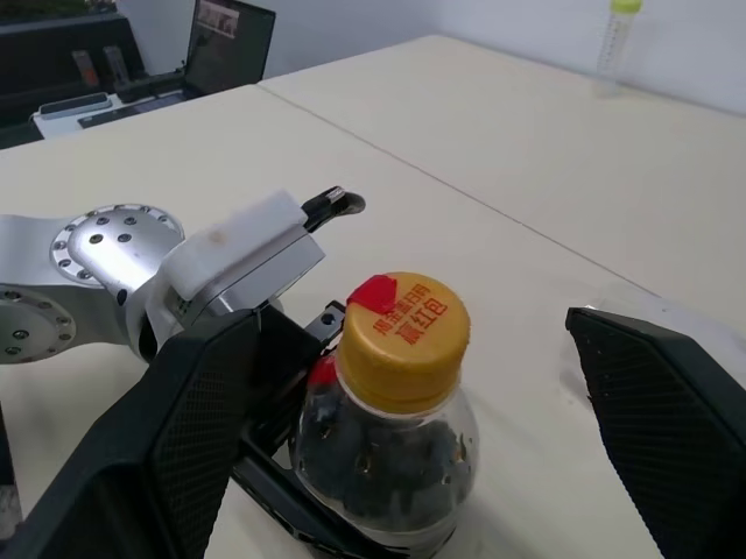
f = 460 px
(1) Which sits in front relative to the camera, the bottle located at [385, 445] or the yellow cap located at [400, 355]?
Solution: The yellow cap is the nearer one.
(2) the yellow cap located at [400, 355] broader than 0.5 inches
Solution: Yes
